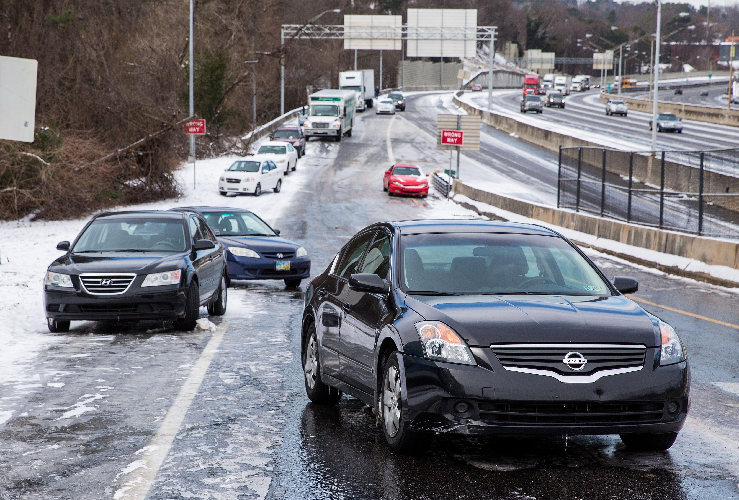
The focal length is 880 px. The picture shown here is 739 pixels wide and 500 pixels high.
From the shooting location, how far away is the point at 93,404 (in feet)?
24.0

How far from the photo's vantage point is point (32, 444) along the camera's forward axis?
19.8 feet

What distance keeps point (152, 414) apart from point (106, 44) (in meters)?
27.6

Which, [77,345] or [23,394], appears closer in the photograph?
[23,394]

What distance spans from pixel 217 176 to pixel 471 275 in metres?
40.2

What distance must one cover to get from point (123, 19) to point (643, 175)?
2384cm

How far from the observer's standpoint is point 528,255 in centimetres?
682

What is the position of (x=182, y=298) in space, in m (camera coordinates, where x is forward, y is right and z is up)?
(11.29, -2.40, -0.62)

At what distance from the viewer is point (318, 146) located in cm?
6306

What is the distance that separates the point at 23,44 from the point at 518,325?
94.3ft

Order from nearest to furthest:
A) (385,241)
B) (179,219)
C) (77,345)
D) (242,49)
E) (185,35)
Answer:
(385,241), (77,345), (179,219), (185,35), (242,49)

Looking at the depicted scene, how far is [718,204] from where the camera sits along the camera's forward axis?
17609mm

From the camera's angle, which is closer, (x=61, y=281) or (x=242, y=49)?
(x=61, y=281)

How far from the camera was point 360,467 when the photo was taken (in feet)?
18.2

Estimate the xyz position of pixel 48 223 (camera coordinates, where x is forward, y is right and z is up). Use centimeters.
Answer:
(2752, -1004, 83)

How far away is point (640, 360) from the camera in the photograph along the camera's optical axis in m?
5.41

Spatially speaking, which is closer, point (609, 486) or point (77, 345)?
point (609, 486)

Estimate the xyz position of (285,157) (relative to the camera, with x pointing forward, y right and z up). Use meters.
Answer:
(47.47, -4.56, 4.98)

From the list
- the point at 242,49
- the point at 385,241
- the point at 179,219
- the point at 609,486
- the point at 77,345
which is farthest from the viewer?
the point at 242,49

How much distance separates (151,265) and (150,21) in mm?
45633

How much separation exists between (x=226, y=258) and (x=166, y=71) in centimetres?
3029

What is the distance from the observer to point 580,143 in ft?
183

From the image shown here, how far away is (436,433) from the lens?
6.13 metres
